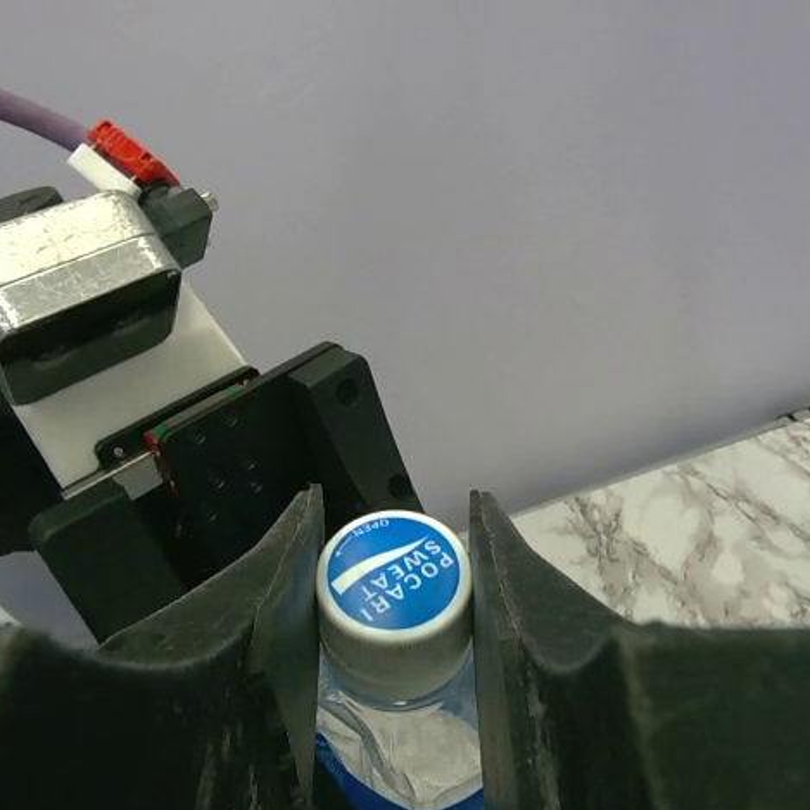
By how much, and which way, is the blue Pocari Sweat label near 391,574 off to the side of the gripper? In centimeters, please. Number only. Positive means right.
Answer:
-0.2
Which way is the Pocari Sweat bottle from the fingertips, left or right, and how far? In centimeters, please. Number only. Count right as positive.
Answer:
-0.2
